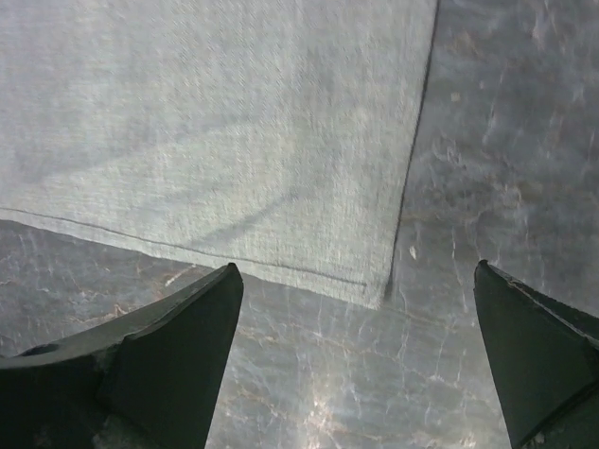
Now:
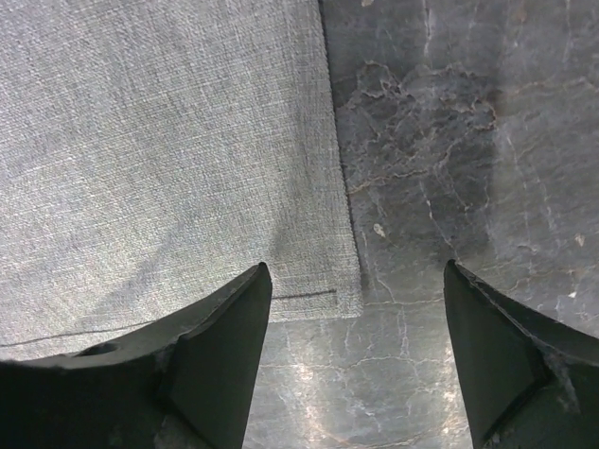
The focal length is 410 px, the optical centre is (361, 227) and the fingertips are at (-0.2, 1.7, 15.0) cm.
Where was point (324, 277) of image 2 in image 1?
[362, 271]
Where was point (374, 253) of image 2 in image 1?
[403, 268]
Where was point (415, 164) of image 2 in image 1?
[454, 214]
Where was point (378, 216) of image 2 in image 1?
[415, 242]
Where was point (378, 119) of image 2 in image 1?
[437, 174]
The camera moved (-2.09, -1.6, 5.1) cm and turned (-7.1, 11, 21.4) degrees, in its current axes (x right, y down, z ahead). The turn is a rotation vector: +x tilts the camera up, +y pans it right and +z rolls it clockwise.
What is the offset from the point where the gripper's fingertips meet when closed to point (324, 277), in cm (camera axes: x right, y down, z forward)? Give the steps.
Match in image 1: (362, 271)
Lens distortion: small
With the camera's turn undone = (362, 271) rotated by (7.1, -11, -21.4) degrees = (291, 233)
Parallax in y = 233 - 277 = -44 px
Pixels from centre = 233 - 227 = 6 px
Depth = (focal length * move down - pixels from centre * move ahead) / parallax = (410 * (-1.6) - 6 * 5.1) / (-44) = (-656 - 30.6) / (-44) = -686.6 / (-44) = 15.6 cm
Right of the camera = (x - centre x) * depth / focal length = (324 - 361) * 15.6 / 410 = -1.4 cm
Down from the camera = (y - centre y) * depth / focal length = (277 - 227) * 15.6 / 410 = 1.9 cm
From the fingertips = (right, down, depth) - fingertips = (-1.4, 1.9, 15.6) - (-0.2, 1.7, 15.0) = (-1.2, 0.2, 0.6) cm
Between the fingers? yes
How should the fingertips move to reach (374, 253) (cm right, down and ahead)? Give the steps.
Match in image 1: (403, 268)
Lens distortion: small
With the camera's turn undone = (403, 268) rotated by (7.1, -11, -21.4) degrees = (328, 215)
Parallax in x = 328 - 374 = -46 px
Pixels from centre = 328 - 361 = -33 px
Depth = (focal length * move right - pixels from centre * move ahead) / parallax = (410 * (-2.09) - (-33) * 5.1) / (-46) = (-856.9 - (-168.3)) / (-46) = -688.6 / (-46) = 15.0 cm
Right of the camera = (x - centre x) * depth / focal length = (374 - 361) * 15.0 / 410 = 0.5 cm
Down from the camera = (y - centre y) * depth / focal length = (253 - 227) * 15.0 / 410 = 1.0 cm
From the fingertips = (right, down, depth) - fingertips = (0.5, 1.0, 15.0) - (-0.2, 1.7, 15.0) = (0.7, -0.7, 0.0) cm
Between the fingers? maybe
